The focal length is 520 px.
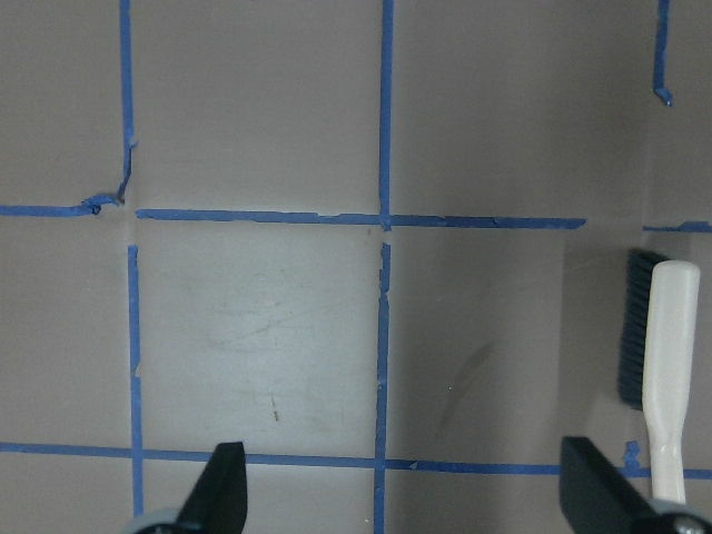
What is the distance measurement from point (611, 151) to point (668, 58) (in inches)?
3.73

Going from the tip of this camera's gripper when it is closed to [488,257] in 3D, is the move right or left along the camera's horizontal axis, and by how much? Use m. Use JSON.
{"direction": "right", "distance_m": 0.109}

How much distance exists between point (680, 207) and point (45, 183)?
0.59 metres

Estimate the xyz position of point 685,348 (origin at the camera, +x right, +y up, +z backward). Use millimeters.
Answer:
(275, -67, -433)

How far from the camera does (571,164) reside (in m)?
0.47

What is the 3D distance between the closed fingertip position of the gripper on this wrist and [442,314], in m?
0.34

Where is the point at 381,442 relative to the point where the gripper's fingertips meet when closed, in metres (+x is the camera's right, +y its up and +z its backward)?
(0.009, -0.111, -0.342)

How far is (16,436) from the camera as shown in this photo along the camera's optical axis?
0.51 metres

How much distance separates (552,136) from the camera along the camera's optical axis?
1.542 feet

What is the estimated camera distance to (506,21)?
1.514 feet

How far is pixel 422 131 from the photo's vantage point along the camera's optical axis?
47.3 centimetres

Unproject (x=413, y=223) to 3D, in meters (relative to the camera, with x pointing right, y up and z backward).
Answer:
(0.051, 0.043, -0.482)

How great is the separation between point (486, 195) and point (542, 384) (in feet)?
0.62

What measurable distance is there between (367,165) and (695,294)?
0.992 feet

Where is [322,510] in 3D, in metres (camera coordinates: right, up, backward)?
(-0.037, -0.239, -0.511)

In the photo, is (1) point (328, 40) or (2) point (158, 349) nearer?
(1) point (328, 40)

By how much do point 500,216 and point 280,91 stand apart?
0.23 m

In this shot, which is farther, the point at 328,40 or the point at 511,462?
the point at 511,462

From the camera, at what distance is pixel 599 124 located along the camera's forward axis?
18.41 inches

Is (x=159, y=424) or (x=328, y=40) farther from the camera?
(x=159, y=424)

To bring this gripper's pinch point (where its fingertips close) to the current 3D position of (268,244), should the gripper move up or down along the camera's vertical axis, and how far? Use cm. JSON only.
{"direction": "up", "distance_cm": 8.1}

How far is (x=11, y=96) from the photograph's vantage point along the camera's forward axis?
48.1 centimetres

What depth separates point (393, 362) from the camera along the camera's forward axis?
0.49 metres

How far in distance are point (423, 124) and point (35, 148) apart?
1.198ft

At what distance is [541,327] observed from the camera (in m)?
0.49
